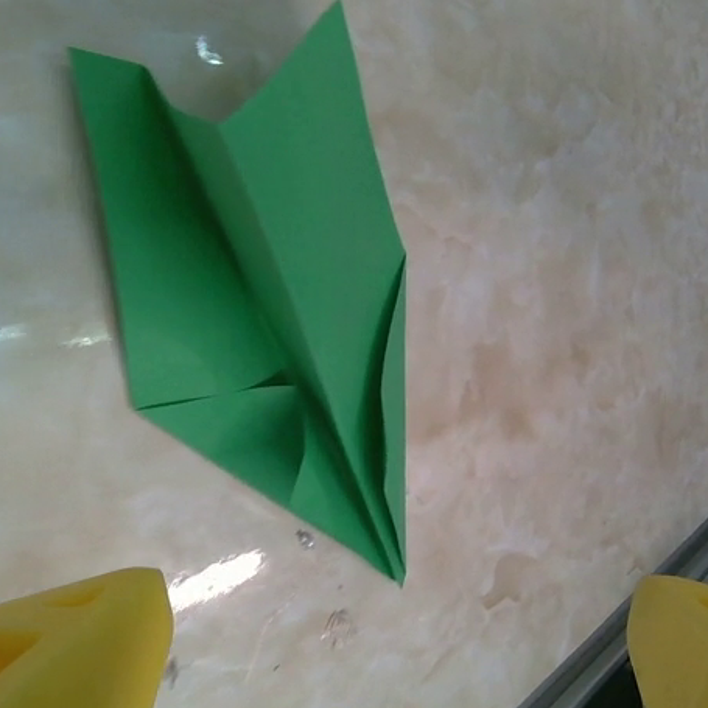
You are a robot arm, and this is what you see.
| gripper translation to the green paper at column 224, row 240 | 0.054 meters left, then 0.028 meters up, then 0.117 meters forward |
